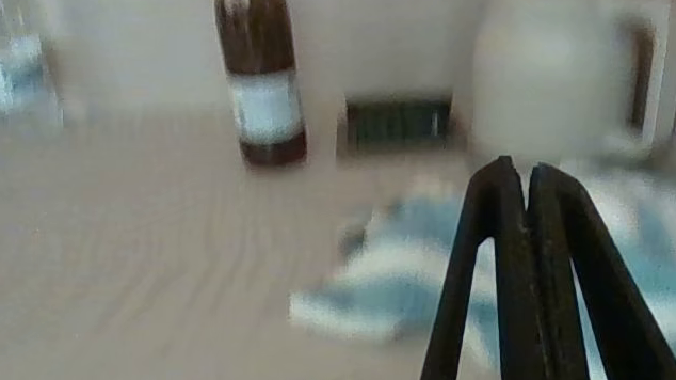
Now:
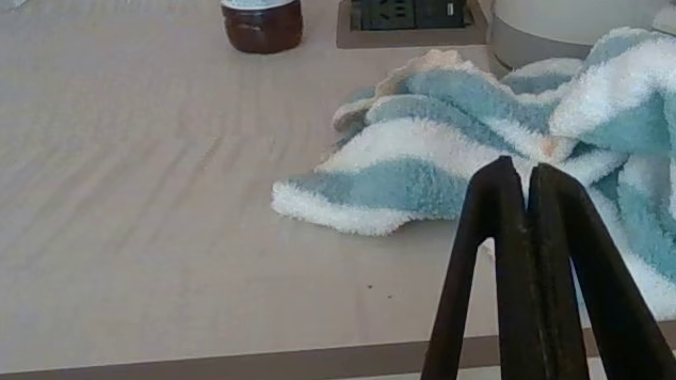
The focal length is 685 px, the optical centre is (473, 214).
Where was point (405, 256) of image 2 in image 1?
[401, 355]
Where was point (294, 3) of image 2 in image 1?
[300, 131]
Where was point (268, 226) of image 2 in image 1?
[286, 334]
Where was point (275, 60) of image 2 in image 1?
[284, 176]
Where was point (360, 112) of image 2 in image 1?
[360, 227]
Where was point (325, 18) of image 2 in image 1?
[326, 135]
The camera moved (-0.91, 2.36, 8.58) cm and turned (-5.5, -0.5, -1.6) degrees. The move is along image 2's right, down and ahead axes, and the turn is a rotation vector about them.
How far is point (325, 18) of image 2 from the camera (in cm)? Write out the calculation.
Match in image 1: (326, 135)
Lens distortion: small
Without the rotation = (326, 135) rotated by (5.5, 0.5, 1.6) degrees = (333, 64)
Disparity in y = 64 - 18 = 46 px
Pixels from centre = 64 - 214 = -150 px
Depth = (focal length * move down - pixels from centre * move ahead) / disparity = (685 * 2.36 - (-150) * 8.58) / 46 = (1616.6 - (-1287)) / 46 = 2903.6 / 46 = 63.1 cm
